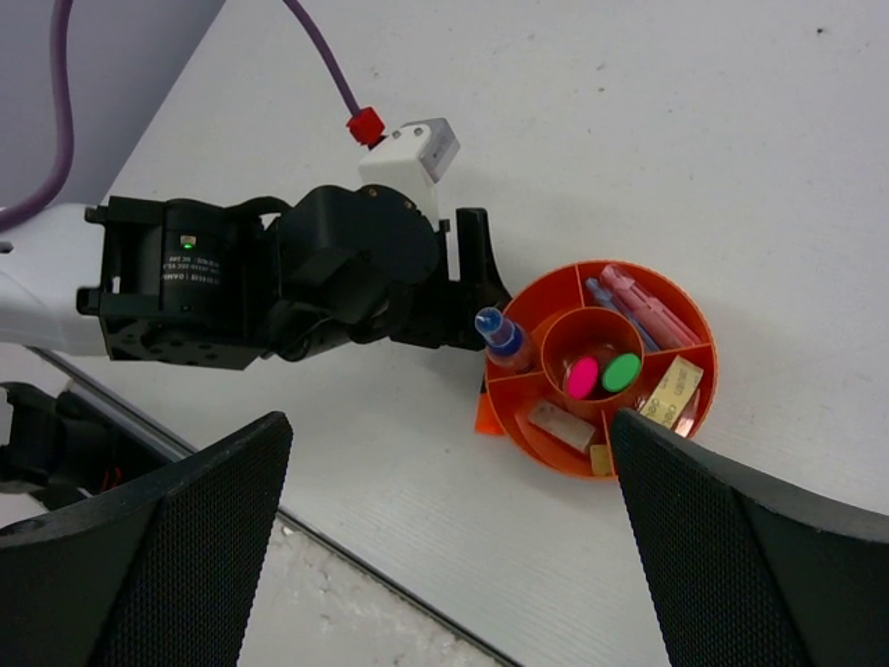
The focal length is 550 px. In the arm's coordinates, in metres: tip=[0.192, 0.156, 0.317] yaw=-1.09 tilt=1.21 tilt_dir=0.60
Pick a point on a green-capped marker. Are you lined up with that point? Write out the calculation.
Green-capped marker: at (621, 371)
Where the gripper would land if lowered straight down: (566, 472)
Error right in the picture ≈ 0.042 m
Error up in the picture ≈ 0.054 m
Picture right, in the arm's axes = (cos(yaw), sin(yaw)) = (cos(-1.09), sin(-1.09)) = (0.462, -0.887)
Picture up, in the arm's axes = (-sin(yaw), cos(yaw)) = (0.887, 0.462)
Move = error right * picture right + error up * picture up = 0.042 * (0.462, -0.887) + 0.054 * (0.887, 0.462) = (0.067, -0.012) m
Target = tip + move = (0.192, 0.156) + (0.067, -0.012) = (0.259, 0.144) m
Length of the move = sqrt(0.067^2 + (-0.012)^2) = 0.068 m
Lined up (within 0.02 m)? 0.068 >= 0.02, so no
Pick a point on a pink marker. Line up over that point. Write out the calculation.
Pink marker: at (581, 378)
Where the gripper would land if lowered straight down: (566, 472)
Error right in the picture ≈ 0.018 m
Error up in the picture ≈ 0.052 m
Picture right, in the arm's axes = (cos(yaw), sin(yaw)) = (cos(-1.09), sin(-1.09)) = (0.462, -0.887)
Picture up, in the arm's axes = (-sin(yaw), cos(yaw)) = (0.887, 0.462)
Move = error right * picture right + error up * picture up = 0.018 * (0.462, -0.887) + 0.052 * (0.887, 0.462) = (0.054, 0.008) m
Target = tip + move = (0.192, 0.156) + (0.054, 0.008) = (0.246, 0.164) m
Length of the move = sqrt(0.054^2 + 0.008^2) = 0.055 m
Lined up before moving (within 0.02 m)? 0.055 >= 0.02, so no
